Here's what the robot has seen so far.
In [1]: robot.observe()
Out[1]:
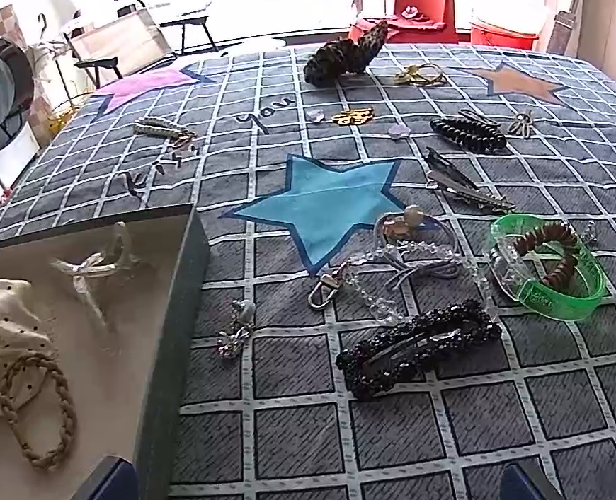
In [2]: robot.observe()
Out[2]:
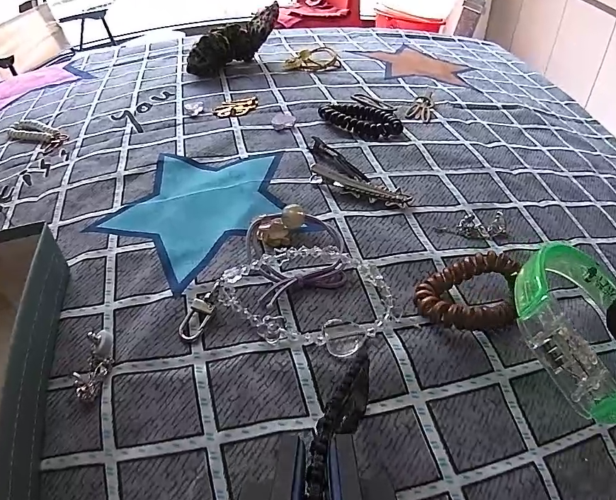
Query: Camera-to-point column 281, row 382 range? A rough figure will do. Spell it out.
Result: eighteen centimetres
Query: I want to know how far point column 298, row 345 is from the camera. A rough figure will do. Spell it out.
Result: nineteen centimetres
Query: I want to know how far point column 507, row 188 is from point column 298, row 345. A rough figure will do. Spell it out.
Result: twenty centimetres
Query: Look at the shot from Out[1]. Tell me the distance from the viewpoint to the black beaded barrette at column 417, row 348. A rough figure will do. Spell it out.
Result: twenty centimetres
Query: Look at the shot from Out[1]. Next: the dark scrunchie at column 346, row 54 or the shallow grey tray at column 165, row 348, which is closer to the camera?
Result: the shallow grey tray
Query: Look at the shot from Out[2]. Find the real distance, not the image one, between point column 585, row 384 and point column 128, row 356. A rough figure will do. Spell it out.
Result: nineteen centimetres
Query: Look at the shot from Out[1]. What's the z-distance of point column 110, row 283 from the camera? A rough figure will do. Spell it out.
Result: twenty-six centimetres
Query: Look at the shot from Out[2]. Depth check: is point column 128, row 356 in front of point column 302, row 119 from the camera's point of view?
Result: yes
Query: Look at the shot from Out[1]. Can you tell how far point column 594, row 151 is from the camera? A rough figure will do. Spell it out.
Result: thirty-five centimetres
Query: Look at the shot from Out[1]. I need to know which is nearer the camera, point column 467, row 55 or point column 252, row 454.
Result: point column 252, row 454
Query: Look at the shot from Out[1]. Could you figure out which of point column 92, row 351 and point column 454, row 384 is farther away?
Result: point column 92, row 351
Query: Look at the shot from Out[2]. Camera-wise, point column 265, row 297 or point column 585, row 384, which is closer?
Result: point column 585, row 384
